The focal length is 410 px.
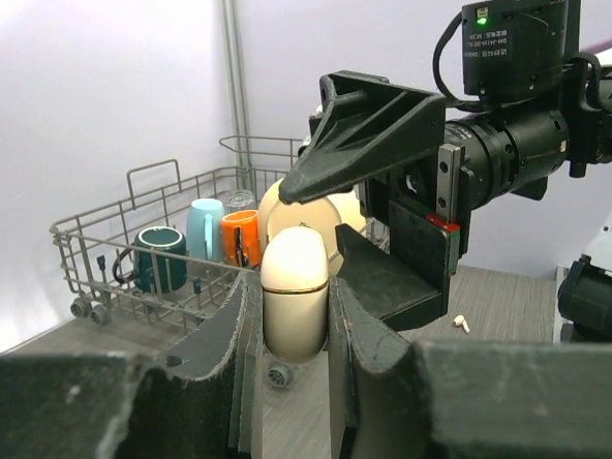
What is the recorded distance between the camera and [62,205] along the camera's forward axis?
0.67 metres

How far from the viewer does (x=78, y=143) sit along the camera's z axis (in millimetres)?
679

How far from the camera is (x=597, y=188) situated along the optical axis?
0.69 meters

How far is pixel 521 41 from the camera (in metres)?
0.23

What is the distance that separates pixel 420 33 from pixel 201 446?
2.714 ft

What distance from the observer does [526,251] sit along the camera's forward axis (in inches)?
30.75

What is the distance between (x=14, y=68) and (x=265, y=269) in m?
0.66

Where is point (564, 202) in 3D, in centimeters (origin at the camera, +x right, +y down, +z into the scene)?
(46.5, -4.9, 72.1)

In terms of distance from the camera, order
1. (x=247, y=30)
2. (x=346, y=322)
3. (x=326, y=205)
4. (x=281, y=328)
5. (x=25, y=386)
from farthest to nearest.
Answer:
1. (x=247, y=30)
2. (x=326, y=205)
3. (x=281, y=328)
4. (x=346, y=322)
5. (x=25, y=386)

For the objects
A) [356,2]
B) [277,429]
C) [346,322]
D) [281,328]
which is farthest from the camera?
[356,2]

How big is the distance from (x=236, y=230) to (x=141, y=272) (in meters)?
0.17

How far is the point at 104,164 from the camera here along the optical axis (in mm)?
728

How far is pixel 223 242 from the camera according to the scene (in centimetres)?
74.7

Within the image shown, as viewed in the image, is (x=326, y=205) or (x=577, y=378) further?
(x=326, y=205)

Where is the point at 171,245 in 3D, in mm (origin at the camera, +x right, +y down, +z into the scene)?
(-215, 26, 647)

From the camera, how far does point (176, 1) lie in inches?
31.70

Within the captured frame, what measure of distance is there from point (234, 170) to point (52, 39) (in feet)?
1.58

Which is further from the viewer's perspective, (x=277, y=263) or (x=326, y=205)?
(x=326, y=205)

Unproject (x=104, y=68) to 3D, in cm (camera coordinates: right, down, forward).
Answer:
(-34.7, -27.8, 70.0)

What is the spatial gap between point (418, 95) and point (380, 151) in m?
0.04

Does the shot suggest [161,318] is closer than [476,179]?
No

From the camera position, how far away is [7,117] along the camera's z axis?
1.923 ft

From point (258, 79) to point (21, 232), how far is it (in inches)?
23.14
